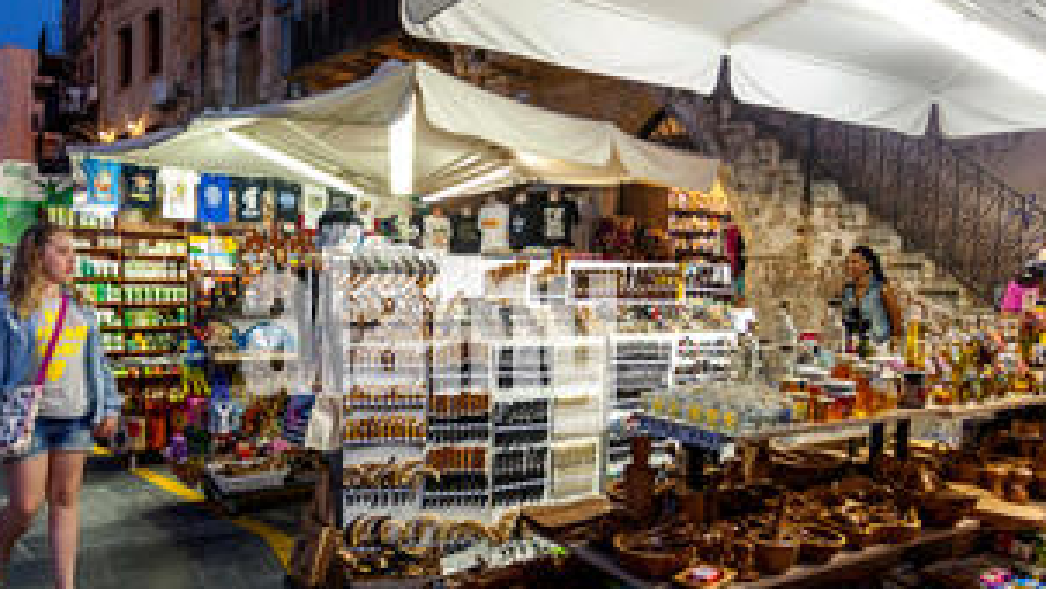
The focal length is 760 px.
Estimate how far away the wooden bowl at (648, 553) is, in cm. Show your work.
Edges: (613, 551), (693, 559)
Physical size ≈ 27.0 cm
Size in the image = √((693 − 613)² + (559 − 551)²) = 80 px
Depth = focal length × physical size ÷ size in the image = 760 × 27.0 ÷ 80 = 256.5 cm
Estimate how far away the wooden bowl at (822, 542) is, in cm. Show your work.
Edges: (799, 543), (845, 543)
Physical size ≈ 16.3 cm
Size in the image = 845 − 799 = 46 px
Depth = focal length × physical size ÷ size in the image = 760 × 16.3 ÷ 46 = 269.3 cm
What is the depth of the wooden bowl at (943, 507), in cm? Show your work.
Edges: (917, 505), (975, 505)
Physical size ≈ 23.4 cm
Size in the image = 975 − 917 = 58 px
Depth = focal length × physical size ÷ size in the image = 760 × 23.4 ÷ 58 = 306.6 cm
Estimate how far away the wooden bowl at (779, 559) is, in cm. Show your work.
Edges: (753, 556), (799, 556)
Physical size ≈ 15.5 cm
Size in the image = 799 − 753 = 46 px
Depth = focal length × physical size ÷ size in the image = 760 × 15.5 ÷ 46 = 256.1 cm
